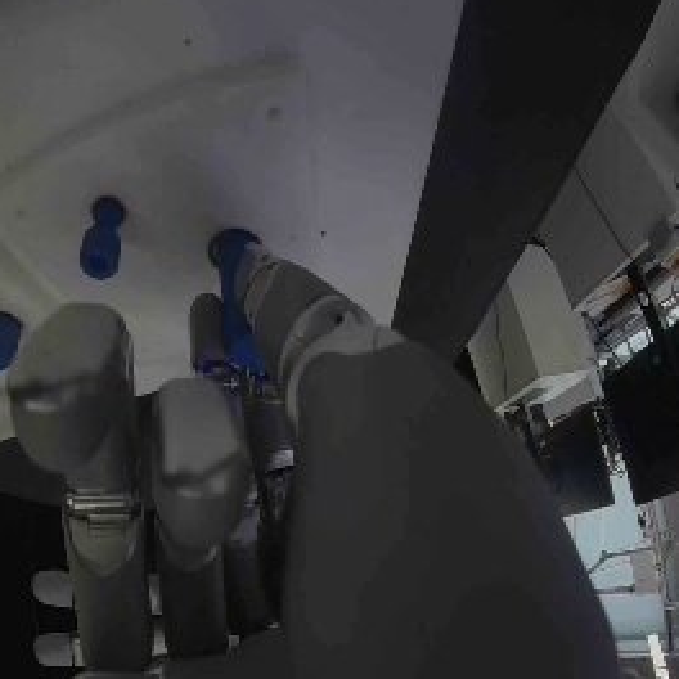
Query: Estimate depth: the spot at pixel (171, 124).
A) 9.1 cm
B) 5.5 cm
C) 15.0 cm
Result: A
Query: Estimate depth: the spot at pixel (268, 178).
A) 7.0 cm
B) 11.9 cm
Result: B
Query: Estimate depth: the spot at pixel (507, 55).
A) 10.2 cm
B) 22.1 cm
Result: A
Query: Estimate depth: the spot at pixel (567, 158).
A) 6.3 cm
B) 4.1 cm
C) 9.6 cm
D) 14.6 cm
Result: D
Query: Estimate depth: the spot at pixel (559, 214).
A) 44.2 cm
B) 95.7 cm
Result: B
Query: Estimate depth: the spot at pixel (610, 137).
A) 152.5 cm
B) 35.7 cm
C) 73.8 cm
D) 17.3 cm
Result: C
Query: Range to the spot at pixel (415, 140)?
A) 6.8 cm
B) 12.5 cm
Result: B
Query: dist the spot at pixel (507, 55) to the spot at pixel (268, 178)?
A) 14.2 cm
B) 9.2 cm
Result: B
